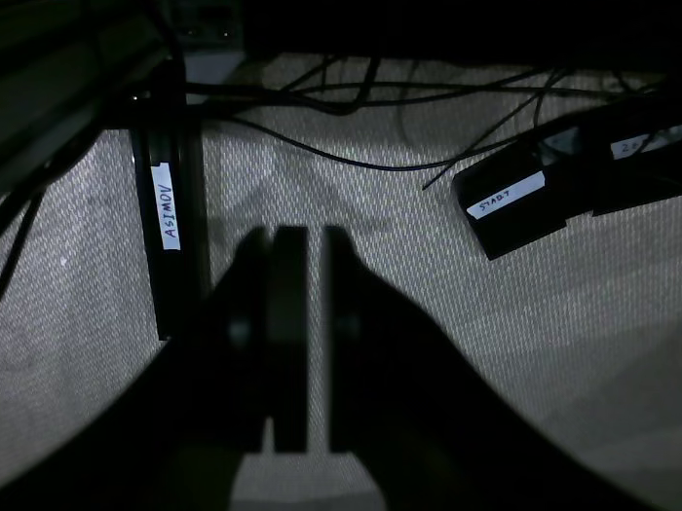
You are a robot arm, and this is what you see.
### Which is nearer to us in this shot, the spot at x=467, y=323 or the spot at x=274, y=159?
The spot at x=274, y=159

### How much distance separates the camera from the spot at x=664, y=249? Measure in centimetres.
62.5 centimeters

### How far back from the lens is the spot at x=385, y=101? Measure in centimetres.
55.6 centimeters

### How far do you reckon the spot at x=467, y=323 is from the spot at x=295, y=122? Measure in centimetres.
32.3 centimeters

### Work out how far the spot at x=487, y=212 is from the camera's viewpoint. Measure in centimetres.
57.4 centimeters

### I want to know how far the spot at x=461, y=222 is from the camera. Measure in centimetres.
60.9 centimeters

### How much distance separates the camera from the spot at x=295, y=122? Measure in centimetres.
56.4 centimeters

